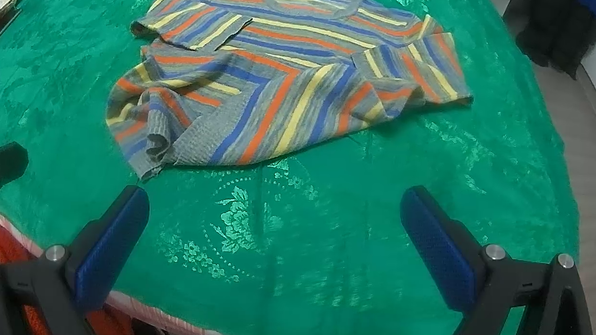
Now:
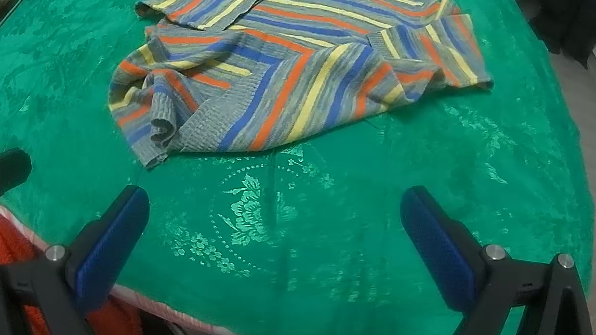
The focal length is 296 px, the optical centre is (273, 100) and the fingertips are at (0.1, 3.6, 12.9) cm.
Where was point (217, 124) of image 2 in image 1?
[208, 140]
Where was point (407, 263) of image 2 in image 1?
[388, 270]
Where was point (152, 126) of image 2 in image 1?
[148, 141]
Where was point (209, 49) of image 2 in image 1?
[201, 69]
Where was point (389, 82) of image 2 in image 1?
[370, 100]
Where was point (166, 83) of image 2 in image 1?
[161, 101]
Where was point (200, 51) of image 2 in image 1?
[193, 70]
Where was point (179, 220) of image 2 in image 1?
[173, 230]
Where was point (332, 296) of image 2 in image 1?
[317, 301]
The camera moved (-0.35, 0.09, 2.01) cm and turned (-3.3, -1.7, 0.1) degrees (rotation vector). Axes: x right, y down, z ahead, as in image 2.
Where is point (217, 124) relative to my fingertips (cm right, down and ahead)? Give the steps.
Match in image 1: (208, 140)
Lens distortion: small
With the camera's turn undone = (208, 140) rotated by (3.3, 1.7, -0.1) degrees = (218, 123)
Shift in x = 218 − 217 = 1 px, too small to triangulate
Depth by eye ≈ 26.5 cm
Right of the camera = (x − centre x) × depth ÷ focal length = (217 − 273) × 26.5 ÷ 296 = -5.0 cm
Down from the camera = (y − centre y) × depth ÷ focal length = (124 − 100) × 26.5 ÷ 296 = 2.1 cm
From the fingertips = (right, down, depth) − fingertips = (-5.0, 2.1, 26.5) − (0.1, 3.6, 12.9) = (-5.1, -1.5, 13.6) cm
Would closing now pinch that exact spot? no
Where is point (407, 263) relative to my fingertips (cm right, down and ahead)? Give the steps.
Match in image 1: (388, 270)
Lens distortion: large, but it mostly cancels out here
With the camera's turn undone = (388, 270) rotated by (3.3, 1.7, -0.1) degrees = (395, 250)
Shift in y = 250 − 263 = -13 px
Pixels from centre = 250 − 100 = 150 px
Depth = (focal length × move down − pixels from centre × move ahead) ÷ shift = (296 × 0.09 − 150 × 2.01) ÷ (-13) = (26.64 − 301.5) ÷ (-13) = -274.86 ÷ (-13) = 21.1 cm
Right of the camera ≈ 11.7 cm
Down from the camera ≈ 14.3 cm
From the fingertips = (right, down, depth) − fingertips = (11.7, 14.3, 21.1) − (0.1, 3.6, 12.9) = (11.6, 10.7, 8.2) cm
Would closing now pinch that exact spot? no
